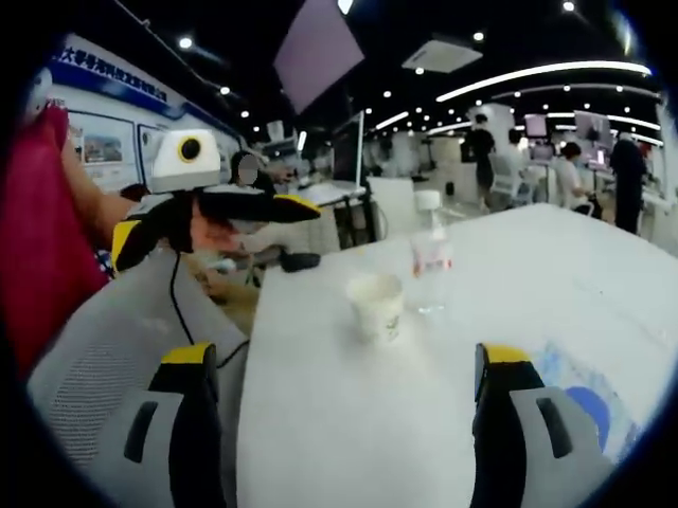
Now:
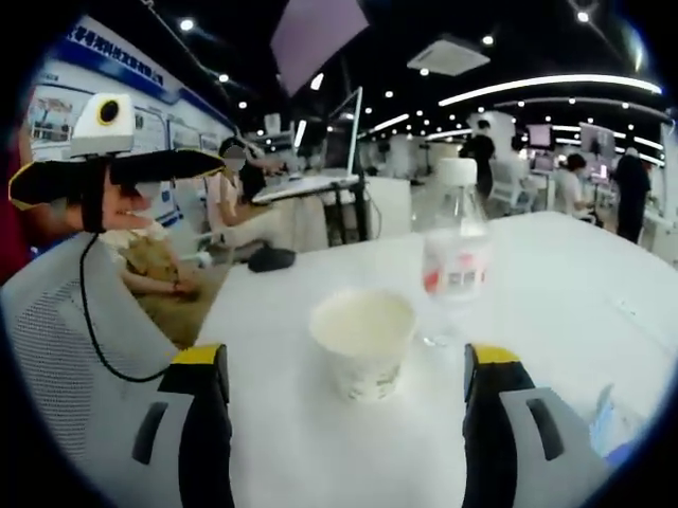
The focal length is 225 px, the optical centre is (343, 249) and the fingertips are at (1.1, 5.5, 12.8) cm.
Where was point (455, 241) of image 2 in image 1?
[429, 245]
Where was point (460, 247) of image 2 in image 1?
[432, 248]
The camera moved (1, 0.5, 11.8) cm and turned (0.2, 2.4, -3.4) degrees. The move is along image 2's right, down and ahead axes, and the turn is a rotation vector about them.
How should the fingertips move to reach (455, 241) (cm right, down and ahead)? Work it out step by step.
Same point in image 1: (429, 245)
Lens distortion: too large to triangulate
Depth by eye ≈ 15.4 cm
Right of the camera ≈ 8.3 cm
Down from the camera ≈ -0.6 cm
Offset = (right, down, depth) − fingertips = (8.3, -0.6, 15.4) − (1.1, 5.5, 12.8) = (7.2, -6.1, 2.6) cm
Between the fingers? no
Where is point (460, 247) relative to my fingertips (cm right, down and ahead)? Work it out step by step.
Same point in image 1: (432, 248)
Lens distortion: too large to triangulate
Depth by eye ≈ 15.3 cm
Right of the camera ≈ 8.7 cm
Down from the camera ≈ -0.2 cm
Offset = (right, down, depth) − fingertips = (8.7, -0.2, 15.3) − (1.1, 5.5, 12.8) = (7.6, -5.7, 2.5) cm
Between the fingers? no
